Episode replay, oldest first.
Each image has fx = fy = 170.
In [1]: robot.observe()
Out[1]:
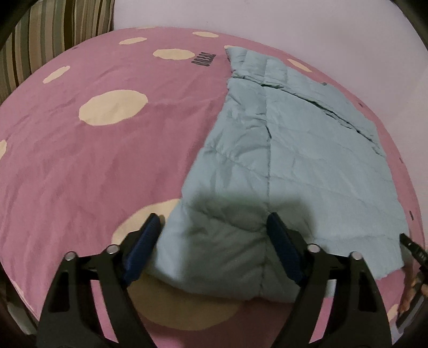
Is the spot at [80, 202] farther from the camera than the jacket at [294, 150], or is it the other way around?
The jacket at [294, 150].
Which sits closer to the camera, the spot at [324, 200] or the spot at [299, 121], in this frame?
The spot at [324, 200].
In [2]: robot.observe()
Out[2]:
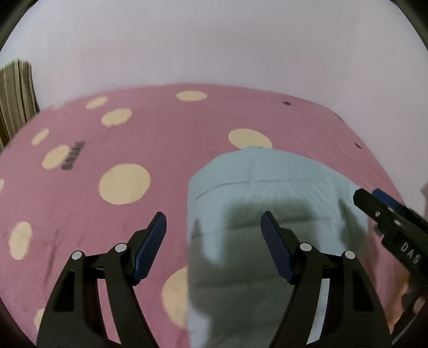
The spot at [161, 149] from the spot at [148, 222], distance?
0.161 m.
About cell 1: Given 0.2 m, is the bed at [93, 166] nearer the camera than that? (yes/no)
Yes.
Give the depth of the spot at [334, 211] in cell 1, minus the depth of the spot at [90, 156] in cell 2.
-0.155 m.
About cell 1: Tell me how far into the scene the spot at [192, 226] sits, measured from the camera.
0.108 m.
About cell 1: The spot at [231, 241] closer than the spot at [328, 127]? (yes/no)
Yes.
